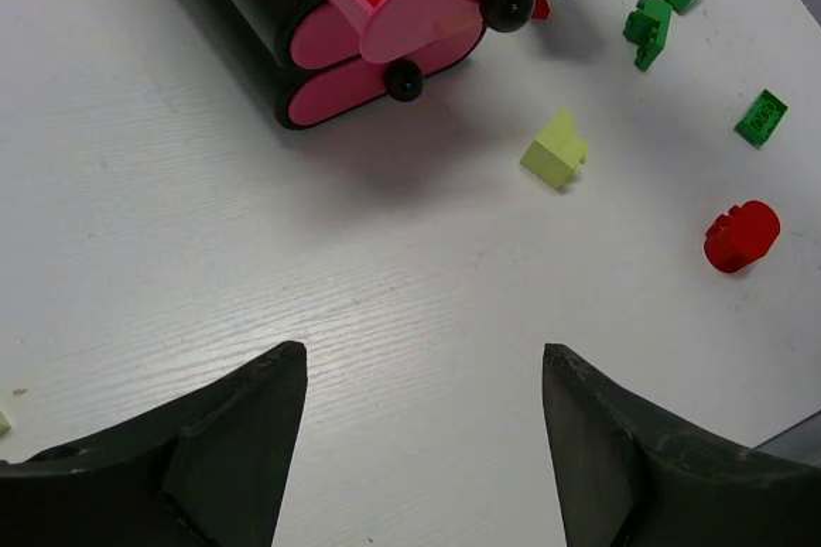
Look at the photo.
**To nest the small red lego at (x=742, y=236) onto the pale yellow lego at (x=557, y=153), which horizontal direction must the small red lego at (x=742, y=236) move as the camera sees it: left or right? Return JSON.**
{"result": "left"}

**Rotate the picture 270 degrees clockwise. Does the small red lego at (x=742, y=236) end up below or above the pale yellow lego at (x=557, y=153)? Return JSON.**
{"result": "above"}

